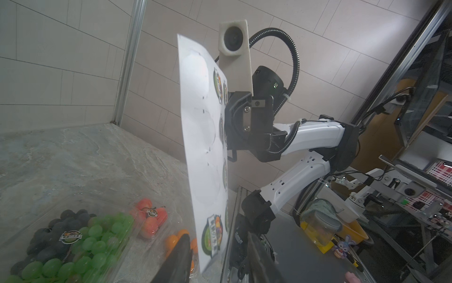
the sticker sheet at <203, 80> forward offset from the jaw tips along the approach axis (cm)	3.5
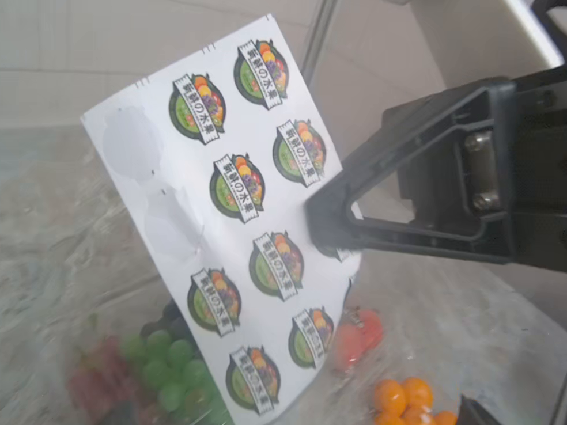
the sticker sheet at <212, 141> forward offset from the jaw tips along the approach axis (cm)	7.2
